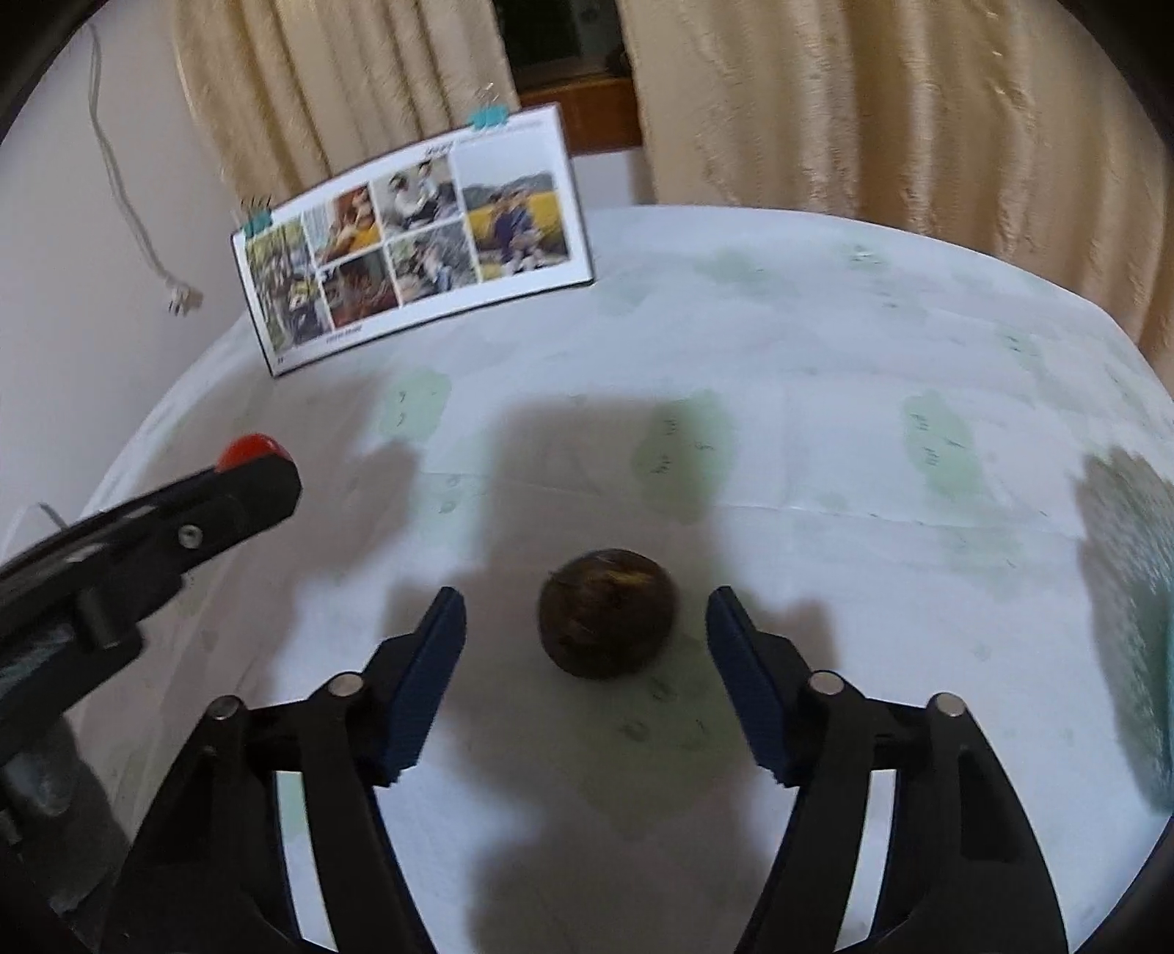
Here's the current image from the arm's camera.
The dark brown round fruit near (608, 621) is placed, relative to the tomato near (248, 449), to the right in this shot.
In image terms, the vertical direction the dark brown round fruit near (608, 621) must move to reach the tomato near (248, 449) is up.
